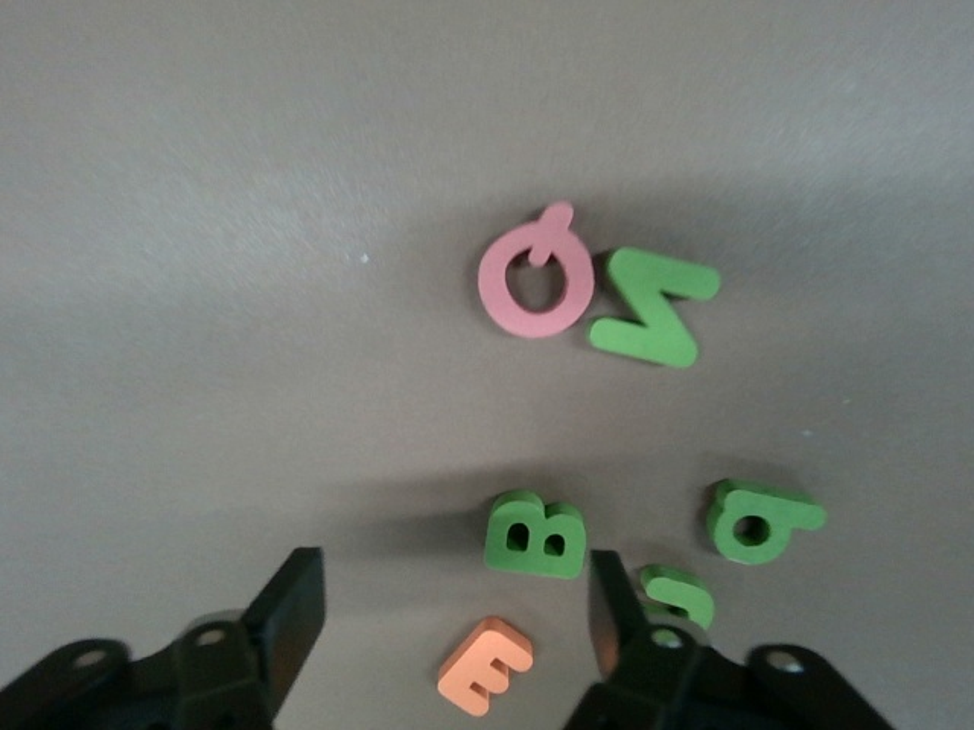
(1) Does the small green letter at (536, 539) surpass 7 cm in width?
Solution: no
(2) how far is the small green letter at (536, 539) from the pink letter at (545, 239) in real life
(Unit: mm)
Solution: roughly 92 mm
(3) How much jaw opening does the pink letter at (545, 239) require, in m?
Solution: roughly 0.032 m
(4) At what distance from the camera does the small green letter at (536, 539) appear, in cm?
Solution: roughly 18.5 cm
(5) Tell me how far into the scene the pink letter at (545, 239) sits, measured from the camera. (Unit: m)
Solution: roughly 0.165 m
